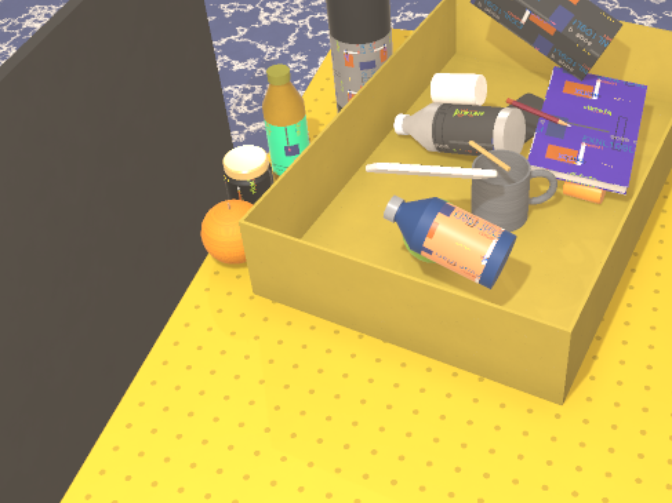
Find the distance between the mug at (507, 199) and the camera. Round it. Answer in a sentence.
Answer:
From where the picture was taken, the mug at (507, 199) is about 1.2 metres away.
Find the distance between the book at (591, 130) and the camera. Round it. Answer in a sentence.
Answer:
From where the picture was taken, the book at (591, 130) is about 1.3 metres away.
Find the distance between the bottle at (283, 120) and the camera. Round it. Answer in a sentence.
Answer:
From where the picture was taken, the bottle at (283, 120) is about 1.2 metres away.
Find the distance between the phone at (431, 171) and the camera. Round it. Answer in a sentence.
Answer:
From where the picture was taken, the phone at (431, 171) is about 1.1 metres away.
Find the distance between the spot at (567, 234) and the camera. Round it. Answer in a sentence.
Answer:
From where the picture was taken, the spot at (567, 234) is about 1.2 metres away.
Find the distance between the spot at (580, 126) and the camera. Round it. Answer in a sentence.
Answer:
From where the picture was taken, the spot at (580, 126) is about 1.3 metres away.
Compared to the spot at (469, 276), how much farther from the lens is the spot at (319, 94)? Round it. Answer in a sentence.
Answer:
Seen from the camera, the spot at (319, 94) lies further off than the spot at (469, 276) by about 0.4 metres.
